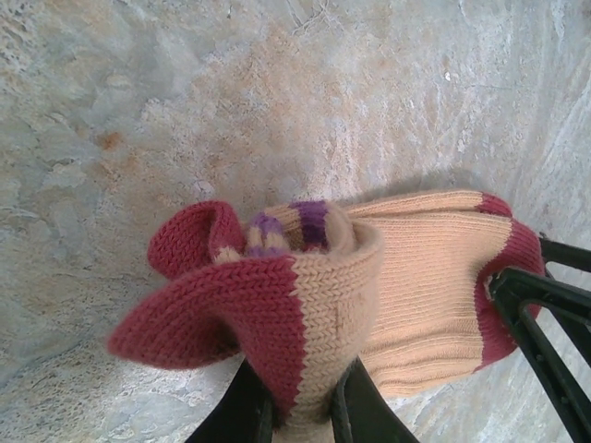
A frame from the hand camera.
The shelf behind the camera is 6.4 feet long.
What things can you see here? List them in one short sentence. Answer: I can see peach and dark red knitted fabric that looks like socks, black gripper fingers, and a mottled grey surface.
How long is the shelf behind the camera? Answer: 6.4 feet
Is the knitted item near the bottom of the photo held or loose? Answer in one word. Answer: Held
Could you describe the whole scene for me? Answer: Black gripper fingers at the bottom are pinching a peach and dark red knitted item, with some purple stripes visible just behind it. More peach knit with a dark red end lies to the right, where another set of black fingers reaches in. Everything is over a mottled grey and tan surface.
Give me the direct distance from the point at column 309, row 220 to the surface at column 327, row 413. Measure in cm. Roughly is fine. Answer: 5 cm.
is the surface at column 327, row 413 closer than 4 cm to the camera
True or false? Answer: False.
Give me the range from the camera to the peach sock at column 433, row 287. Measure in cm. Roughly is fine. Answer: 14 cm.
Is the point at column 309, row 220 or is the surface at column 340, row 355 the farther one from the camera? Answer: The point at column 309, row 220.
